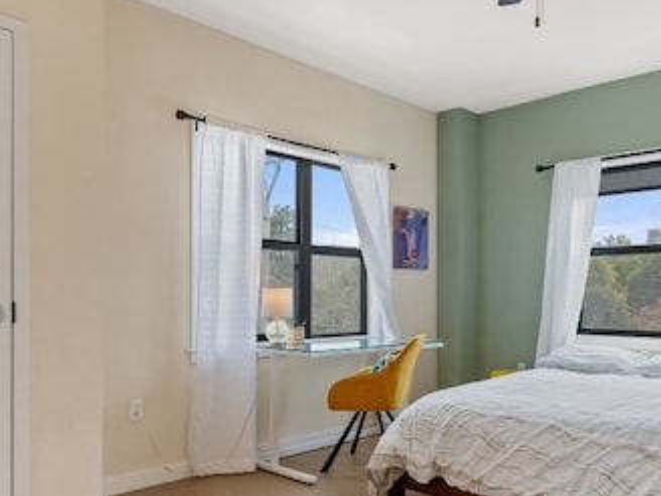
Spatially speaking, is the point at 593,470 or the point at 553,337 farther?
the point at 553,337

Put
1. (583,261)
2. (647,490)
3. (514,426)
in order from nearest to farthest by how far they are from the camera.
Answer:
(647,490)
(514,426)
(583,261)

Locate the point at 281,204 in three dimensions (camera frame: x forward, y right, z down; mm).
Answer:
(4179, -296, -280)

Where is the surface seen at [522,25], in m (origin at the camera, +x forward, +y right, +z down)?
(3.49, 1.15, -1.31)

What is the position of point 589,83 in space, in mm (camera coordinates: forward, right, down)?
(4351, 1965, -1241)

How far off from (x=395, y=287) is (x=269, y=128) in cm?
156

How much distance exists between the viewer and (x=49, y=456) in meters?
2.57

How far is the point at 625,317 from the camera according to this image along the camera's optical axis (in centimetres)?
413

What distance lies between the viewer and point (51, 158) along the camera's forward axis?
2671 millimetres

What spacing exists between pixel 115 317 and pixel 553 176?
3.24 m

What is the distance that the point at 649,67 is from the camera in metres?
3.97

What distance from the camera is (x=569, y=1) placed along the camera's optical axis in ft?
10.4

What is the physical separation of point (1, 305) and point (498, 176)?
148 inches

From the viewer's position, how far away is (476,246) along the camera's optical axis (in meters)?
5.08

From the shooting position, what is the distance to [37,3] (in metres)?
2.70

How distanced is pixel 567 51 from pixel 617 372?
211 centimetres

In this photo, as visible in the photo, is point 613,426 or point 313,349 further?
point 313,349

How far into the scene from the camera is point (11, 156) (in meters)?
2.57

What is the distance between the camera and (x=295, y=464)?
374cm

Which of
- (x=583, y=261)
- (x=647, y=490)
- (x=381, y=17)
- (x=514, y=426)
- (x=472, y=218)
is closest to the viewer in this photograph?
(x=647, y=490)

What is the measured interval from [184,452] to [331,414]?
1109 mm

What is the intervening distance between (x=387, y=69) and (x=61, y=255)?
101 inches
